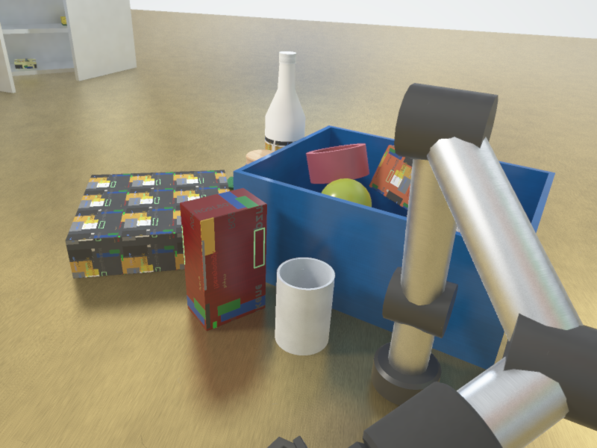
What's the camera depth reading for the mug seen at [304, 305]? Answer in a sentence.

The camera is 0.567 m from the mug seen at [304, 305].

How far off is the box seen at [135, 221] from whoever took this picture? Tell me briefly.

Roughly 0.755 m from the viewpoint.

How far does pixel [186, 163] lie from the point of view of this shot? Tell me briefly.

Estimated at 1.173 m.

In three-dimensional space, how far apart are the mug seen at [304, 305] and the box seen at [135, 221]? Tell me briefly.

Roughly 0.340 m.

